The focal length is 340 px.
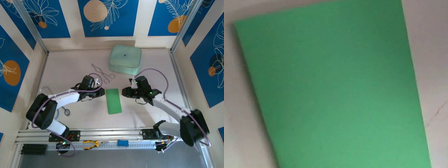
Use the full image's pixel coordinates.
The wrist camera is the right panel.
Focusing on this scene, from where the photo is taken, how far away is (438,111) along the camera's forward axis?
216 mm

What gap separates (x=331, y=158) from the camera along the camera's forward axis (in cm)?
16.5

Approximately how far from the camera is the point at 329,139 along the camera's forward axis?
6.45 inches

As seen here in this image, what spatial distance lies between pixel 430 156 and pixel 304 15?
0.122 m

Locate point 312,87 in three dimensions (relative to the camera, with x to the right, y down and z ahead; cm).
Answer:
(-1.0, 0.1, 15.7)

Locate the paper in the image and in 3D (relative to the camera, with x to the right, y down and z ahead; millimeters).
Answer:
(336, 92), at (1, 4, 165)

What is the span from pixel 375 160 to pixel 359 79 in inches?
1.78

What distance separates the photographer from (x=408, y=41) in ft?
0.644

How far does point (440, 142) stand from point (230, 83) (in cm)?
14.3

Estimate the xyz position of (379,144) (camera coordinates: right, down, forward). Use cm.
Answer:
(2.4, 3.3, 18.5)

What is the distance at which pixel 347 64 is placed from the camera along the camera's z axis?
0.169 meters

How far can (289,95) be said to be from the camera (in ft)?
0.493

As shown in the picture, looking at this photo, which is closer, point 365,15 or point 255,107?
point 255,107

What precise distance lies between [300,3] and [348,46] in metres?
0.032

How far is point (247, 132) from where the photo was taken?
0.457 feet

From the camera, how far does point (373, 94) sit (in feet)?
0.592
